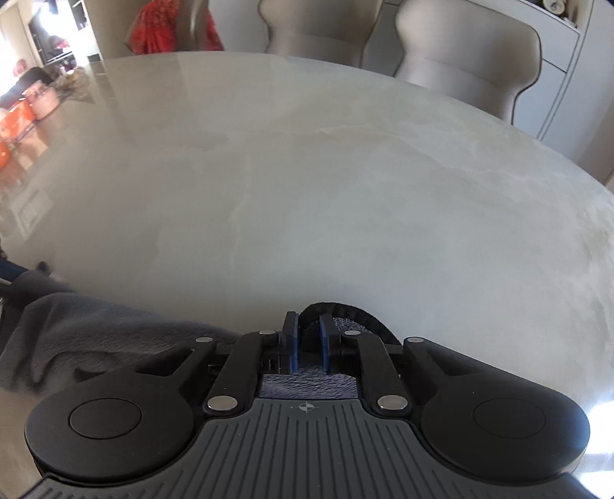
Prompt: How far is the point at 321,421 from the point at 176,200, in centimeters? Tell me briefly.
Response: Straight line: 24.7cm.

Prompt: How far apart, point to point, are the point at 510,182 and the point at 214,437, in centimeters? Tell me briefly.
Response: Around 33.3cm, point to point.

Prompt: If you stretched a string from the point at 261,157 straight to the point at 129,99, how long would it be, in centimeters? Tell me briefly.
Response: Around 35.3cm.

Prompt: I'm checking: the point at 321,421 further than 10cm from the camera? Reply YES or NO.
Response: NO

